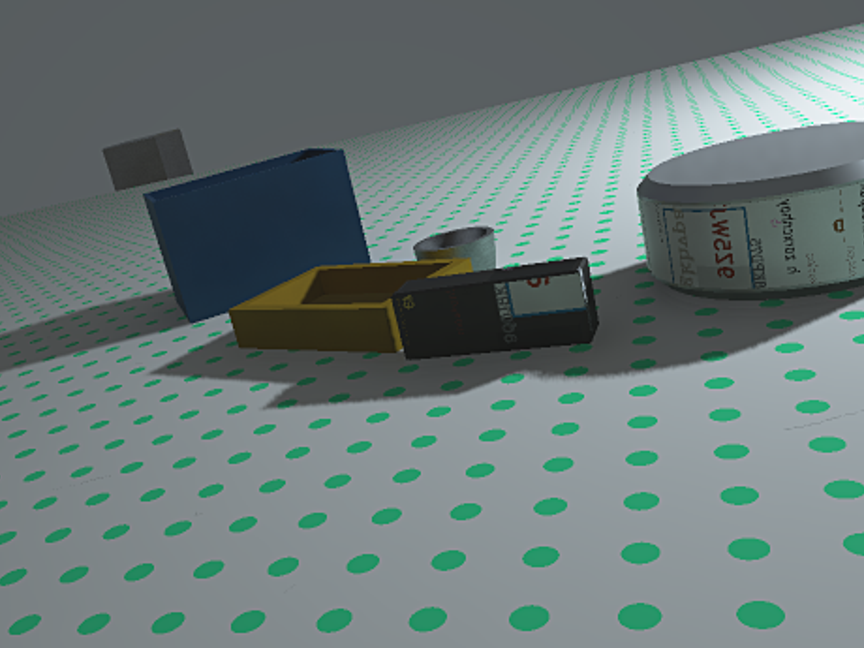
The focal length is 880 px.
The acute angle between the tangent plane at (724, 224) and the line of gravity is 0 deg.
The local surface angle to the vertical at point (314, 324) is 0 deg.
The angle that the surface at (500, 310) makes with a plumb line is 0 deg.
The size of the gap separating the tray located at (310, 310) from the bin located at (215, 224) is 4 cm.
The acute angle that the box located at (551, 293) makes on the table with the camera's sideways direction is 18 deg.
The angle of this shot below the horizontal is 17 deg.
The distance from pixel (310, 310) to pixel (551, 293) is 9 cm.
